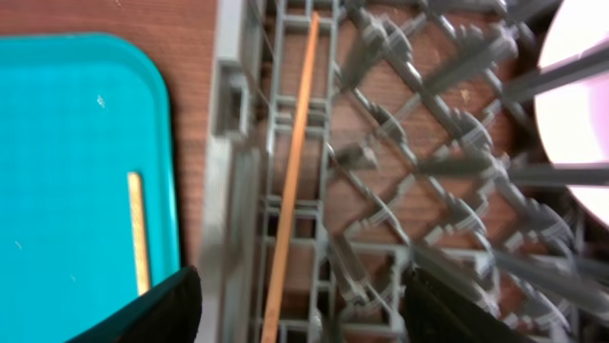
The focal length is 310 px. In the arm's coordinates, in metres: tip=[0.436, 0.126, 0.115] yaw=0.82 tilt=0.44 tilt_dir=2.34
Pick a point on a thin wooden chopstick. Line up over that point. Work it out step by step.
Thin wooden chopstick: at (286, 217)
Spot straight below the gripper: (298, 225)
Error right in the picture ≈ -0.008 m
Error up in the picture ≈ 0.007 m
Picture right, in the arm's axes = (cos(yaw), sin(yaw)) = (cos(0.82), sin(0.82)) = (0.682, 0.731)
Picture up, in the arm's axes = (-sin(yaw), cos(yaw)) = (-0.731, 0.682)
Move = error right × picture right + error up × picture up = -0.008 × (0.682, 0.731) + 0.007 × (-0.731, 0.682) = (-0.011, -0.001) m
New position = tip + move = (0.436, 0.126) + (-0.011, -0.001) = (0.425, 0.125) m
Length of the move = √((-0.011)² + (-0.001)²) = 0.011 m
Lined up before the move (within 0.02 m)? 0.011 < 0.02, so yes
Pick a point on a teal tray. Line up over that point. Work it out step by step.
Teal tray: at (86, 129)
Spot straight below the gripper: (298, 225)
Error right in the picture ≈ -0.147 m
Error up in the picture ≈ 0.064 m
Picture right, in the arm's axes = (cos(yaw), sin(yaw)) = (cos(0.82), sin(0.82)) = (0.682, 0.731)
Picture up, in the arm's axes = (-sin(yaw), cos(yaw)) = (-0.731, 0.682)
Move = error right × picture right + error up × picture up = -0.147 × (0.682, 0.731) + 0.064 × (-0.731, 0.682) = (-0.147, -0.064) m
New position = tip + move = (0.436, 0.126) + (-0.147, -0.064) = (0.289, 0.062) m
Length of the move = √((-0.147)² + (-0.064)²) = 0.160 m
Lined up before the move (within 0.02 m)? 0.160 ≥ 0.02, so no
